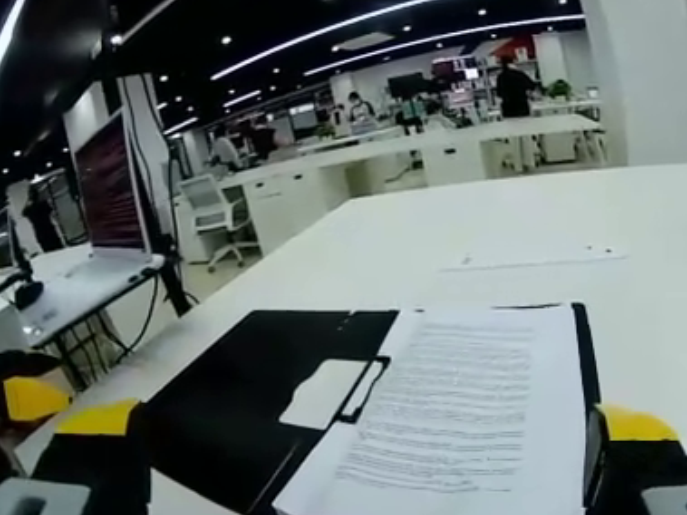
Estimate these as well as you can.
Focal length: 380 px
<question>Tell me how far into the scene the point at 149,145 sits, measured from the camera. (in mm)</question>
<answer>4339 millimetres</answer>
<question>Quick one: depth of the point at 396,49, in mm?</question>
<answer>5612 millimetres</answer>
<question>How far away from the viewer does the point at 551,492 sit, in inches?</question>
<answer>7.3 inches</answer>
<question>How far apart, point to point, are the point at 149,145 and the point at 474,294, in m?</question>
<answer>4.921 metres</answer>
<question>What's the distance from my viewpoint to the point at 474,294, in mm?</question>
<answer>482 millimetres</answer>
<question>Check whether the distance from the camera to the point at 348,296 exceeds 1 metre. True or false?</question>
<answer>false</answer>
